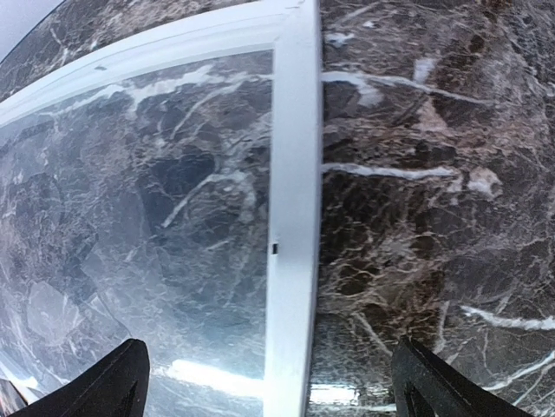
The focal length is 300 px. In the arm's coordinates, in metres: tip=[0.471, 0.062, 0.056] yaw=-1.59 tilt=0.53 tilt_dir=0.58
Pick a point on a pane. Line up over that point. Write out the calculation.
Pane: at (133, 191)
Going straight down, the gripper lands at: (290, 330)
Offset right in the picture ≈ -0.097 m
Offset up in the picture ≈ 0.061 m
Picture right, in the arm's axes = (cos(yaw), sin(yaw)) = (cos(-1.59), sin(-1.59)) = (-0.019, -1.000)
Picture up, in the arm's axes = (-sin(yaw), cos(yaw)) = (1.000, -0.019)
Move = offset right · picture right + offset up · picture up = -0.097 · (-0.019, -1.000) + 0.061 · (1.000, -0.019) = (0.063, 0.096) m
Target = tip + move = (0.471, 0.062) + (0.063, 0.096) = (0.534, 0.158) m
Distance to move = √(0.063² + 0.096²) = 0.115 m
Lined up before moving (within 0.02 m)? 0.115 ≥ 0.02, so no
